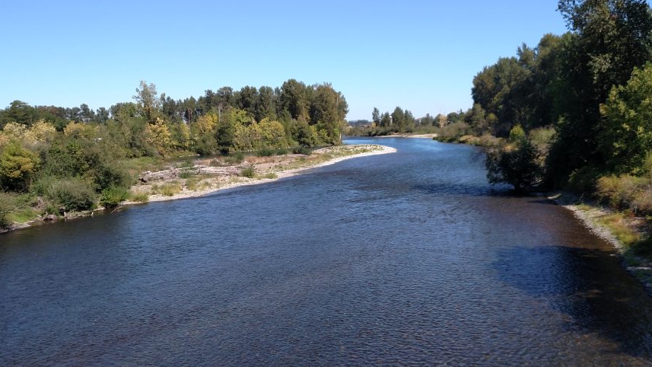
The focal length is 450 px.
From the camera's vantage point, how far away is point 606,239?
23100mm

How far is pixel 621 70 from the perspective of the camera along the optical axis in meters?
33.1

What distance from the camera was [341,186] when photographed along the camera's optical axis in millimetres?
49010

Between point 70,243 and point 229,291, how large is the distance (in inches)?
648

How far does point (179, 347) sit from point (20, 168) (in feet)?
109

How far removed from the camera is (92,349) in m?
15.3

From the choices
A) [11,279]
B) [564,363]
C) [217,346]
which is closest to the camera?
[564,363]

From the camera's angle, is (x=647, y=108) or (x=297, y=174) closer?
(x=647, y=108)

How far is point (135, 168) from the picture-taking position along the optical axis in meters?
58.1

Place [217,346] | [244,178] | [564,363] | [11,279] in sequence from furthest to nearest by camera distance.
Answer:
[244,178] → [11,279] → [217,346] → [564,363]

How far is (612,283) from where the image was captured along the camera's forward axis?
684 inches

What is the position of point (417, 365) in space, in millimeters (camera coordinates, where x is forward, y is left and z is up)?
(12851, -2636, -5243)

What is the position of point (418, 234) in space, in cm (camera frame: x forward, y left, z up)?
(2704, -565, -312)

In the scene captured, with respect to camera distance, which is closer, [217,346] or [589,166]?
[217,346]

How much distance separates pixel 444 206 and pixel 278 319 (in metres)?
21.8

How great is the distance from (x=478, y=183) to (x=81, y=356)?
39008 mm

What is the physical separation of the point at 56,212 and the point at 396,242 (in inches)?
1173

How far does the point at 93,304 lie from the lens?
1943 centimetres

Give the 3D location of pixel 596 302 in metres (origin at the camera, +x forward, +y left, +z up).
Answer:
(15.89, -9.82, -4.33)

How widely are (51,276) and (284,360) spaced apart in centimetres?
1622

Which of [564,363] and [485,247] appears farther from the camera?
[485,247]

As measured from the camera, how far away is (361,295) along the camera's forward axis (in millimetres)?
18309

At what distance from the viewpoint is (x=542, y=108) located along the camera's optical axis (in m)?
73.5
